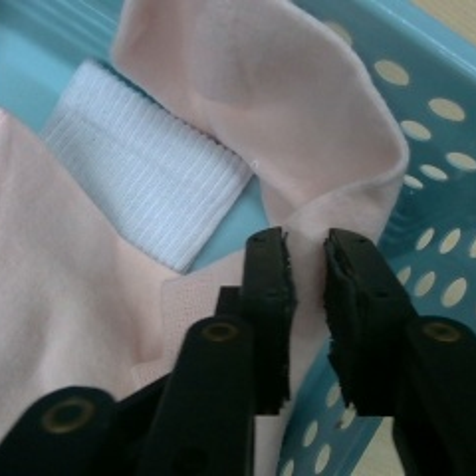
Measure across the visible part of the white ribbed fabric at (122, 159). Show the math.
Actual size ≈ 6.8 cm
Opposite edges: (53, 113), (217, 221)
Size in pixels = √((217 − 53)² + (221 − 113)²) = 196 px
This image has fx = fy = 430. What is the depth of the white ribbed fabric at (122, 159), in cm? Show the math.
Depth = focal length × actual size ÷ size in pixels = 430 × 6.8 ÷ 196 = 14.9 cm
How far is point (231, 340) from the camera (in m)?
0.07
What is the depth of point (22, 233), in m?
0.12
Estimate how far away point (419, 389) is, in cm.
6.1
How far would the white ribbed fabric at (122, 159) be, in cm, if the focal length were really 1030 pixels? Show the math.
Depth = focal length × actual size ÷ size in pixels = 1030 × 6.8 ÷ 196 = 35.7 cm
